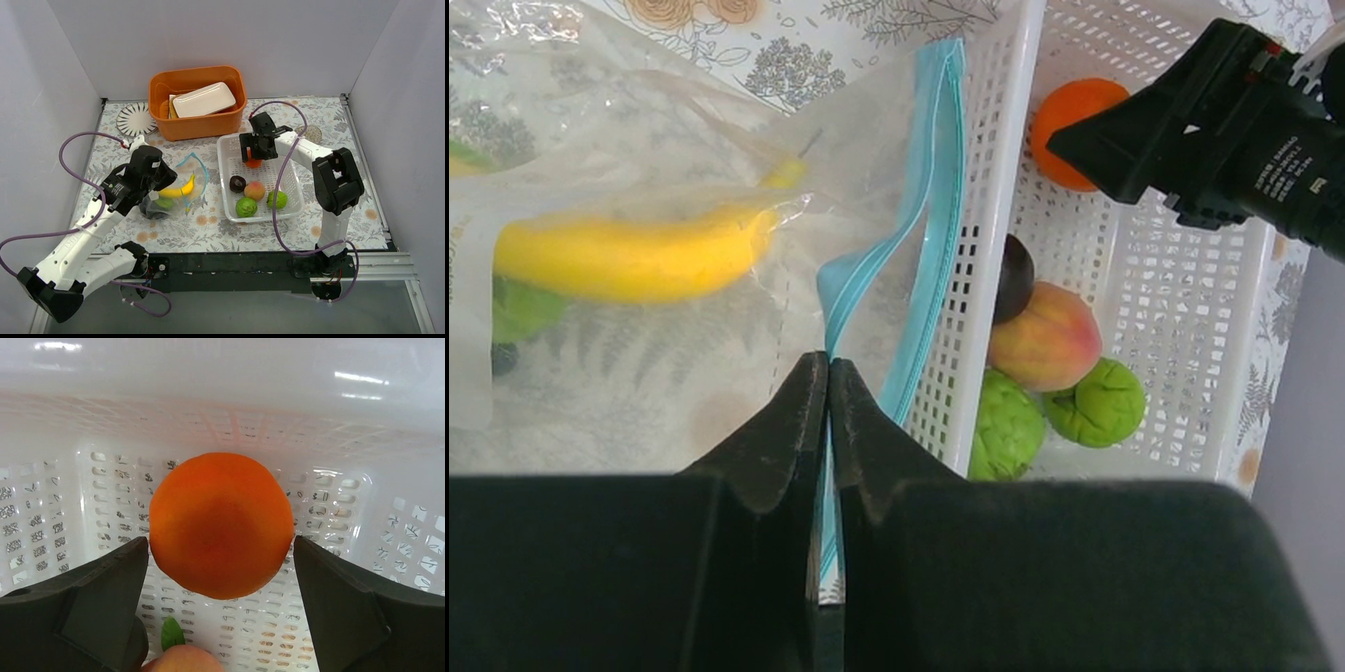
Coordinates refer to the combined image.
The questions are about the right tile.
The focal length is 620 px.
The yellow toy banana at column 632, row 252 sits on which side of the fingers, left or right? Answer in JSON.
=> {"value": "left"}
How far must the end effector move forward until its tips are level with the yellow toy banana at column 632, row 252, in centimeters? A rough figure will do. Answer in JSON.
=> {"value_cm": 9}
